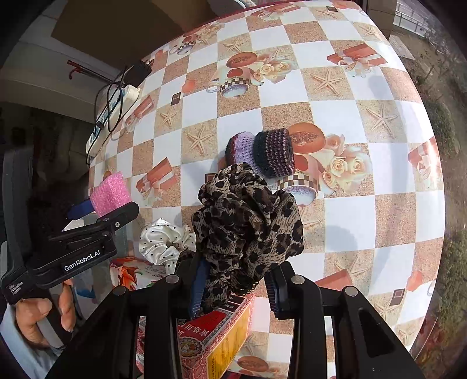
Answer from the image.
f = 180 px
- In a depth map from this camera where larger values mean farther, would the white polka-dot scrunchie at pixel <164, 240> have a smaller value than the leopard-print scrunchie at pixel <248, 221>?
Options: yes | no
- no
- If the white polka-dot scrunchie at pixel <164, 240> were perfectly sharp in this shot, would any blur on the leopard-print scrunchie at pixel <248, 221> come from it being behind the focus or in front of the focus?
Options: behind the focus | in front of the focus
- in front of the focus
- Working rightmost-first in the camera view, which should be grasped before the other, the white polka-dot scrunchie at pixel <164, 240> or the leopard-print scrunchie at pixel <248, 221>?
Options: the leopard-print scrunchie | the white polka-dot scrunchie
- the leopard-print scrunchie
